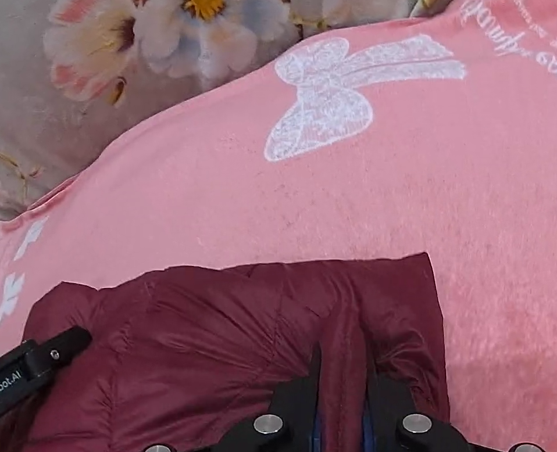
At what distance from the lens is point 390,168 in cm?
23.9

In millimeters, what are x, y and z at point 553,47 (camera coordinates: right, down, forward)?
(289, -215, 280)

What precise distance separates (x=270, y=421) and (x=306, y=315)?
0.187 feet

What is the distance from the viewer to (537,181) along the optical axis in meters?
0.171

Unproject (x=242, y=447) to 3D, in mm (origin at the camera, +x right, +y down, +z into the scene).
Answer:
(-9, 46, 67)

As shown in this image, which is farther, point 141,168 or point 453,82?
point 141,168

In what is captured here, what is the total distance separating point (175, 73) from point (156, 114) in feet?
0.270

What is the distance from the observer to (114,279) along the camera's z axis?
0.326m

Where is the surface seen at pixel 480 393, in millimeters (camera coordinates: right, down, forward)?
(76, 64, 112)

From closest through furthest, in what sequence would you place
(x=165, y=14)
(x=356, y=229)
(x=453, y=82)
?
(x=356, y=229)
(x=453, y=82)
(x=165, y=14)

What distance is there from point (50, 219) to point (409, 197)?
0.628m

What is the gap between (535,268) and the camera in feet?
0.448

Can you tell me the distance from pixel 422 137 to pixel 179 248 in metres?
0.210

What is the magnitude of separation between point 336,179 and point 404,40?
29.3 centimetres

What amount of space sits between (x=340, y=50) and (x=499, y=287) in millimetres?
413

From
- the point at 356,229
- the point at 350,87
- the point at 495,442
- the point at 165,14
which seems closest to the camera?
the point at 495,442

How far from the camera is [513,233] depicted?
0.156m

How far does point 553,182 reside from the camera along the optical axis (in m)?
0.165

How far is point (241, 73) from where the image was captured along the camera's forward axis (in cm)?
54.2

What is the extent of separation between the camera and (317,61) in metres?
0.457

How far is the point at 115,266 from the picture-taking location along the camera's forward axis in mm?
339

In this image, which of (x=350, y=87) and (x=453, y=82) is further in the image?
(x=350, y=87)

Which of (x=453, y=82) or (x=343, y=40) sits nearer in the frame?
(x=453, y=82)
